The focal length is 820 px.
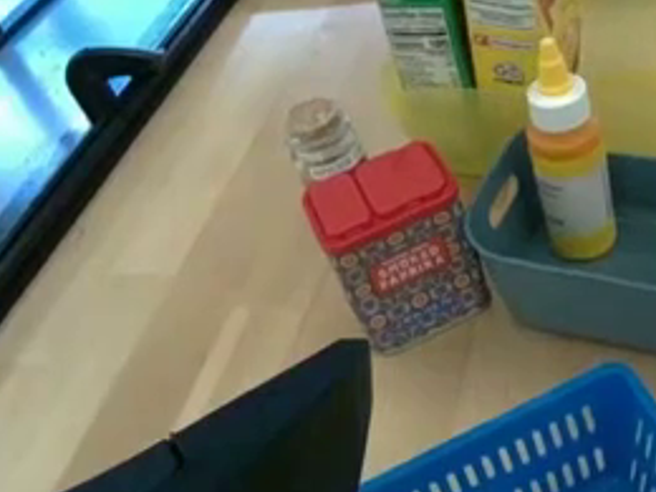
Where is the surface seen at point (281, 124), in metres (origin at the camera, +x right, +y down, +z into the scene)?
(-0.030, -0.084, 0.584)

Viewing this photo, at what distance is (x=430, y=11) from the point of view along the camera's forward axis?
0.42 m

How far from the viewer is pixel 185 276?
499mm

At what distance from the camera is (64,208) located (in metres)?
0.57

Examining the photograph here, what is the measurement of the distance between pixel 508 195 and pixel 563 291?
68 mm

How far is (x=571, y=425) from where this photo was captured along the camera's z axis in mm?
298

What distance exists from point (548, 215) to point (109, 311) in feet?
0.85

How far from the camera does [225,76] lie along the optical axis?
0.66 metres

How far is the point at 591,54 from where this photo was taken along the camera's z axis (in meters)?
0.51

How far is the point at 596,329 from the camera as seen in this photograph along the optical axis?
353 millimetres

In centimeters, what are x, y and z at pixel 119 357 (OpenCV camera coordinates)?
(-10.8, 5.9, 47.0)

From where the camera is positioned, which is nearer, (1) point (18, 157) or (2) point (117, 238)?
(2) point (117, 238)

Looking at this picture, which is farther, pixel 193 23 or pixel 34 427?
pixel 193 23

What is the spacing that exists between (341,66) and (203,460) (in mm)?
563

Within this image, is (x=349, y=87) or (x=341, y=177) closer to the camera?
(x=341, y=177)

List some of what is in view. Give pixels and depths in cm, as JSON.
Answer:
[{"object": "red tin", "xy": [399, 246], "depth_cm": 36.4}, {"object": "orange-capped yellow bottle", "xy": [563, 165], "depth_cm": 36.1}]

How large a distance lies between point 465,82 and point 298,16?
0.943ft

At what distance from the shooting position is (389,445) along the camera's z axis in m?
0.37
